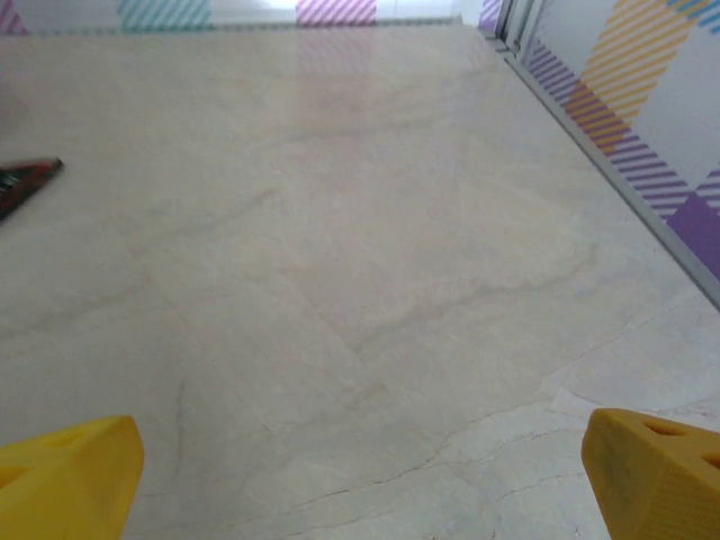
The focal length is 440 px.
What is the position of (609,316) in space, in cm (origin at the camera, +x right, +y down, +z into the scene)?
(14.2, 2.5, 24.5)

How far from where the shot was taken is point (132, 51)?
1.314ft

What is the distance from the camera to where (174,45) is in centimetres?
41.2

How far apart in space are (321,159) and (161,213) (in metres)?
0.114

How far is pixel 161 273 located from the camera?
9.60 inches

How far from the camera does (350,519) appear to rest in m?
0.174

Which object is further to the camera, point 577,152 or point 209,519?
point 577,152

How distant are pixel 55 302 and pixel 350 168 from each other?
19.6cm

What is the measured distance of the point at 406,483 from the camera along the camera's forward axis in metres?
0.184

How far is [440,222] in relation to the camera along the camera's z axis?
0.284 metres

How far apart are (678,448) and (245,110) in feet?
1.143

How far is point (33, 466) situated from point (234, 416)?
0.428 ft

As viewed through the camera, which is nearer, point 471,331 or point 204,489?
point 204,489

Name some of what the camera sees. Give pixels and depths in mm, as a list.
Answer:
- red-and-black triangle (24,185): 270 mm

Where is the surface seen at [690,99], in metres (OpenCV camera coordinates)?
(0.261, -0.134, 0.341)

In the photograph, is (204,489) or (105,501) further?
(204,489)

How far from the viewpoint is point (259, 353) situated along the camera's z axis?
0.713 feet

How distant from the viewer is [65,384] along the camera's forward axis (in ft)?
0.659
